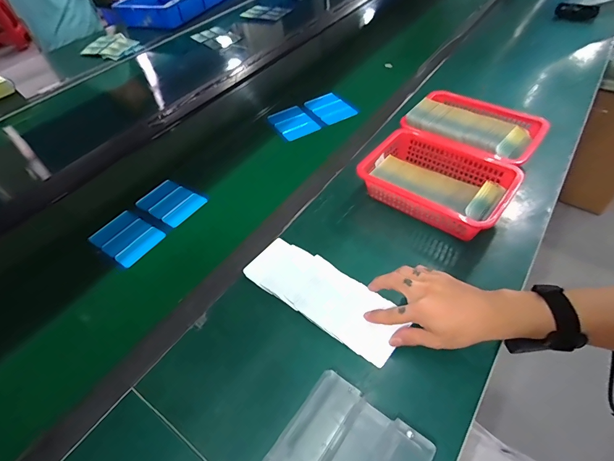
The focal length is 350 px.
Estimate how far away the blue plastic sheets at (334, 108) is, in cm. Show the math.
Edges: (303, 105), (358, 112)
True size ≈ 12.9 cm
Apparent size = √((358 - 303)² + (112 - 105)²) = 55 px
Distance from the camera = focal length × true size / apparent size = 350 × 12.9 / 55 = 82.1 cm
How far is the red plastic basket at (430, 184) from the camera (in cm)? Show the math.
Edges: (373, 150), (504, 211)
True size ≈ 24.2 cm
Apparent size = √((504 - 373)² + (211 - 150)²) = 145 px
Distance from the camera = focal length × true size / apparent size = 350 × 24.2 / 145 = 58.4 cm
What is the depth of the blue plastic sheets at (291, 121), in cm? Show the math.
Edges: (267, 117), (321, 127)
True size ≈ 12.5 cm
Apparent size = √((321 - 267)² + (127 - 117)²) = 55 px
Distance from the camera = focal length × true size / apparent size = 350 × 12.5 / 55 = 79.5 cm
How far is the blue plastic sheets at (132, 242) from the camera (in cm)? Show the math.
Edges: (88, 240), (165, 234)
True size ≈ 13.3 cm
Apparent size = √((165 - 88)² + (240 - 234)²) = 77 px
Distance from the camera = focal length × true size / apparent size = 350 × 13.3 / 77 = 60.5 cm
